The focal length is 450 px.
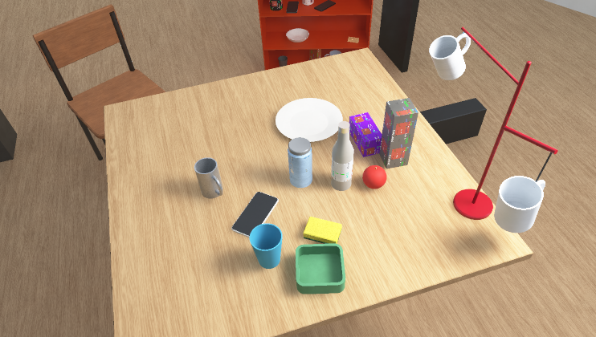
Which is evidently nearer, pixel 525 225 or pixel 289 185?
pixel 525 225

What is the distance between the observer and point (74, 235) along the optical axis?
2383 millimetres

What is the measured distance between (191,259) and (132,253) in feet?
0.539

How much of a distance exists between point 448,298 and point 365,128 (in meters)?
1.077

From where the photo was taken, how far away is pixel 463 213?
124.8 cm

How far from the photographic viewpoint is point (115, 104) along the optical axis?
1658 millimetres

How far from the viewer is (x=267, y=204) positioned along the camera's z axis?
1.299 metres

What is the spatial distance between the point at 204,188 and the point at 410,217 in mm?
589

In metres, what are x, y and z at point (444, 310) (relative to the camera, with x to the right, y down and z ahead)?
(0.655, 0.634, 2.031)

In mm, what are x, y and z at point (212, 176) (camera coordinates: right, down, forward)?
(-241, 21, 1268)

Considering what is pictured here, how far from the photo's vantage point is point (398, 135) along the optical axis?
129.1 cm

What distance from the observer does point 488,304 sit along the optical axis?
2.043 meters

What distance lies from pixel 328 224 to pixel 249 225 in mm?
220

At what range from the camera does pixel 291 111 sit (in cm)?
157.9

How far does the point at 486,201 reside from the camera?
127.0 cm

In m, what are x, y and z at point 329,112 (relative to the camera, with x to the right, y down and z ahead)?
(0.108, -0.192, 1.565)

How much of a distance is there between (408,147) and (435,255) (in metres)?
0.332

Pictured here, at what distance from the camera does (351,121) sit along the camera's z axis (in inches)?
57.35

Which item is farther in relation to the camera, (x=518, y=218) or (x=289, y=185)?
(x=289, y=185)

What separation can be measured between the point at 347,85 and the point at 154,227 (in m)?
0.862
